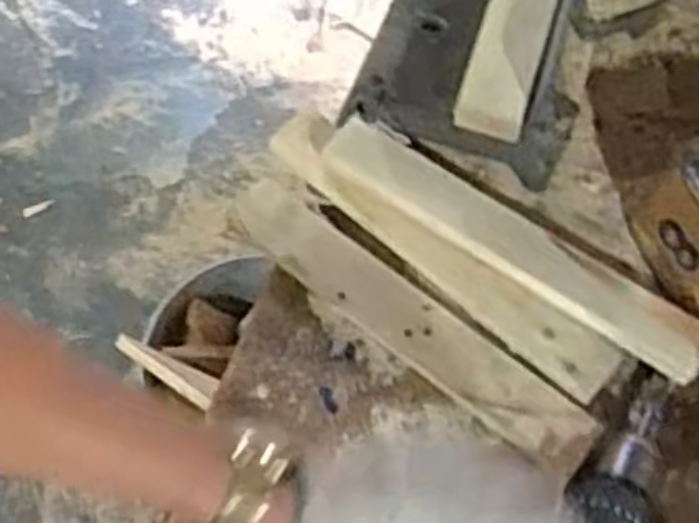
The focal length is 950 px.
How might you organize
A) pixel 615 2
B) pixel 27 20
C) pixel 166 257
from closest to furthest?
pixel 615 2 → pixel 166 257 → pixel 27 20

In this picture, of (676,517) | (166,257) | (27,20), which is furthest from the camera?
(27,20)

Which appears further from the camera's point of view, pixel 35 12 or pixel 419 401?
pixel 35 12

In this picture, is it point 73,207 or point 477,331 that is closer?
point 477,331

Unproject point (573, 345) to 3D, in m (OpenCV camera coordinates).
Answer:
(0.147, 0.055, 0.643)

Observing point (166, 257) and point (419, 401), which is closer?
point (419, 401)

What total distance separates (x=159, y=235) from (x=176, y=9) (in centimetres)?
40.5

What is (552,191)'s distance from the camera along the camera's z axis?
0.72 m

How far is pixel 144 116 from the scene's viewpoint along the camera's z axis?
4.970ft

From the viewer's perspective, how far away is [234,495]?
0.44 meters

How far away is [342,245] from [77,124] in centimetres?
96.0

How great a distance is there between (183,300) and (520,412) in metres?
0.60

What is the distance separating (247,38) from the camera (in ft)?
5.15

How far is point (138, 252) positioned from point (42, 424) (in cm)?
104.2

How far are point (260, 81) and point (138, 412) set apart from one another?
1.17m

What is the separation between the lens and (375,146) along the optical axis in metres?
0.68

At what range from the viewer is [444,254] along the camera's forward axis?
0.67 m

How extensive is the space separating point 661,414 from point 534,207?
16.9 cm

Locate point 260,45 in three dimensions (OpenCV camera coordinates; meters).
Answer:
(-0.147, -0.358, 1.563)

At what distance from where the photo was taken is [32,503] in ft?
2.27

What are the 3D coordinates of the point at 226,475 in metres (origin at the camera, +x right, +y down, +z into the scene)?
(-0.057, 0.099, 0.434)

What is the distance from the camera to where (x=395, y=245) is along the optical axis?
2.223ft

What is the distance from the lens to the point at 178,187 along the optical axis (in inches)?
58.32
